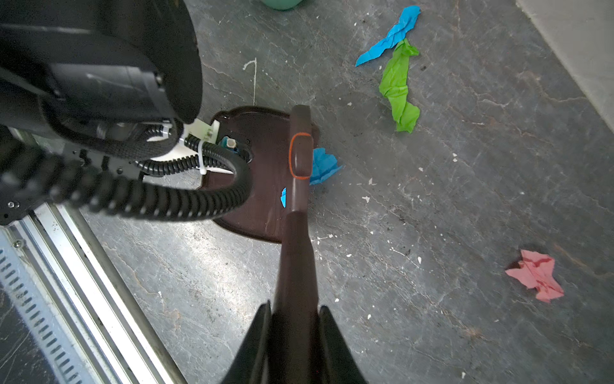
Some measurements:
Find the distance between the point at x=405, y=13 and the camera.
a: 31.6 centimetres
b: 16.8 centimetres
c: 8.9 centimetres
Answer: a: 31.6 centimetres
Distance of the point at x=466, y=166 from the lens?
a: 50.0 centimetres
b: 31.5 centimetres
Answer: b: 31.5 centimetres
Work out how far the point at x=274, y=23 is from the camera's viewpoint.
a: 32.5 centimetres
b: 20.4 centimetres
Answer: a: 32.5 centimetres
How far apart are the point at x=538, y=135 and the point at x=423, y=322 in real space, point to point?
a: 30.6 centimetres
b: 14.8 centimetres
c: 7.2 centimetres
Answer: a: 30.6 centimetres
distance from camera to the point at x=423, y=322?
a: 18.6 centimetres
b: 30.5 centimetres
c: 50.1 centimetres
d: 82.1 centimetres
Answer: b: 30.5 centimetres
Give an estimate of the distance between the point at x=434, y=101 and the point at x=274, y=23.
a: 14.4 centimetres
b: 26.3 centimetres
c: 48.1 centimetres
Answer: b: 26.3 centimetres
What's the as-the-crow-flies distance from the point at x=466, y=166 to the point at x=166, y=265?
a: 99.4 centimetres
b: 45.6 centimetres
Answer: b: 45.6 centimetres
